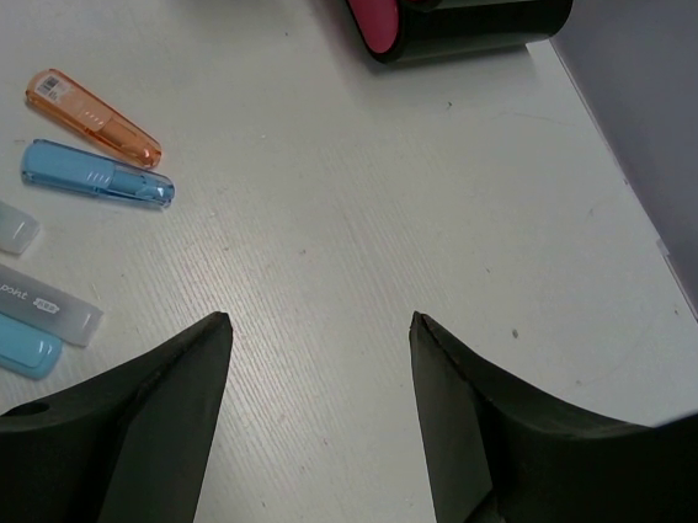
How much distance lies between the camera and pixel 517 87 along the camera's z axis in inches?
18.73

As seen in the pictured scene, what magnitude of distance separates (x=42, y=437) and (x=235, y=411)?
252 mm

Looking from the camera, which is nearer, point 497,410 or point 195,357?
point 497,410

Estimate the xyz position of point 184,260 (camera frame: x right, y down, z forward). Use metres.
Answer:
(-0.106, -0.001, 0.307)

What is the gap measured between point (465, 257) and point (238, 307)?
190mm

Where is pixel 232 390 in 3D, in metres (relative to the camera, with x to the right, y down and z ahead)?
(-0.073, 0.081, 0.297)

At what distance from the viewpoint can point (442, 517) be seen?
0.107 m

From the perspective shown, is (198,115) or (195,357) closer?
(195,357)

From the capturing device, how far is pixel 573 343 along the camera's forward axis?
41.7 cm

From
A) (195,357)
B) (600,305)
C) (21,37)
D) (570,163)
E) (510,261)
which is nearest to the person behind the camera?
(195,357)

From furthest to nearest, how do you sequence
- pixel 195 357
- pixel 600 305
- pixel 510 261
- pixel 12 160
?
pixel 600 305
pixel 510 261
pixel 12 160
pixel 195 357

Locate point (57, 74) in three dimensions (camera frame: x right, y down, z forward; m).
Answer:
(-0.182, -0.117, 0.296)

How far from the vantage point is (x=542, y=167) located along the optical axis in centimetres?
45.9

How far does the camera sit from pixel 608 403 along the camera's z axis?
41.5 cm

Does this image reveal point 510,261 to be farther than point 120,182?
Yes

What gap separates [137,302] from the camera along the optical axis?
0.950ft

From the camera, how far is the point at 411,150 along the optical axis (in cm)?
40.4

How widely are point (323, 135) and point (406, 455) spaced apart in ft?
0.797

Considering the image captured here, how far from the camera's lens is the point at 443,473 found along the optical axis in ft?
0.346

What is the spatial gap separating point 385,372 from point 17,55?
31.8 cm

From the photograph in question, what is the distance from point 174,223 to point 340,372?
0.486 ft

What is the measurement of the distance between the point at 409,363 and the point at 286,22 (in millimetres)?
285

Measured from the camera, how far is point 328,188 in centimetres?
36.3
